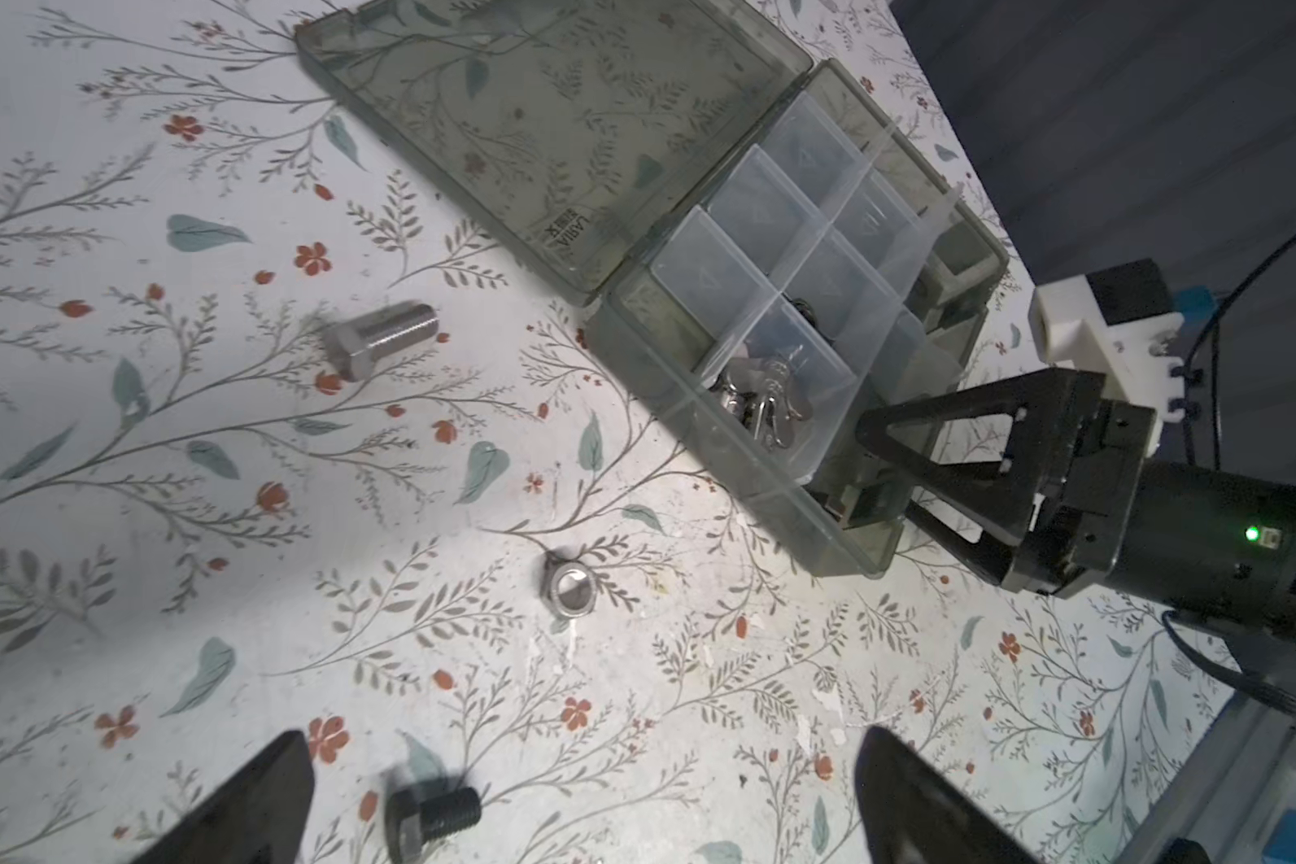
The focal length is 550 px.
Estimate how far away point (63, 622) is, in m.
0.20
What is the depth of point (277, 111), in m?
0.28
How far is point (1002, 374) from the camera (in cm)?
45.4
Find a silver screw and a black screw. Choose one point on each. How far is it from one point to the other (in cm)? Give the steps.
Silver screw: at (363, 340), depth ≈ 24.1 cm
Black screw: at (416, 822), depth ≈ 20.0 cm
Gap in the image plane ≈ 17.6 cm
Depth gap = 24.1 - 20.0 = 4.1 cm
Total distance = sqrt(gap in the image plane^2 + depth gap^2) = sqrt(17.6^2 + 4.1^2) = 18.1 cm
